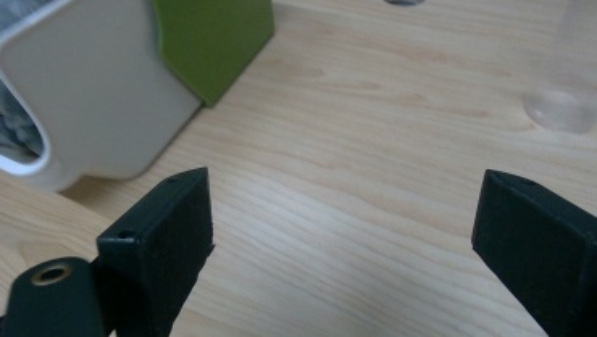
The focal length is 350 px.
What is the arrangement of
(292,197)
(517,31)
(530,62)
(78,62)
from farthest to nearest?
(517,31) > (530,62) > (292,197) > (78,62)

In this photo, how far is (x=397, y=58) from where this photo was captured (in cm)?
31.1

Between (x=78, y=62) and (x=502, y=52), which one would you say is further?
(x=502, y=52)

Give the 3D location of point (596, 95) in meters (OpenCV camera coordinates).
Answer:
(0.194, -0.048, 0.223)

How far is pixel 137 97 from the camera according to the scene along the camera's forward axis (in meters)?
0.21

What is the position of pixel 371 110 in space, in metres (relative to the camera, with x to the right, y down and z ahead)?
(0.057, -0.045, 0.270)

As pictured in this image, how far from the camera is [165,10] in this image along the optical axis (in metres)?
0.21

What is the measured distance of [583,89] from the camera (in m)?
0.22

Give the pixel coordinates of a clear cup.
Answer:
(586, 54)

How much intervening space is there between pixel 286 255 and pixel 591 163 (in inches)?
8.29

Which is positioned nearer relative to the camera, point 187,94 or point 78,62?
point 78,62

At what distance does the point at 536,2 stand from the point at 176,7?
366mm

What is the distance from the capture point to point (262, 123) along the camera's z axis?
0.877ft

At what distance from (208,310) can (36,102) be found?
0.417 feet

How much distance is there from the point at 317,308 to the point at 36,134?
0.17 m

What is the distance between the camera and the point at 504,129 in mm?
250

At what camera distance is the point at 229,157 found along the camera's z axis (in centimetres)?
24.7

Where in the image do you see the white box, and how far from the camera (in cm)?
[87,102], 18.3 cm

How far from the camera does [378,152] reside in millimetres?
243
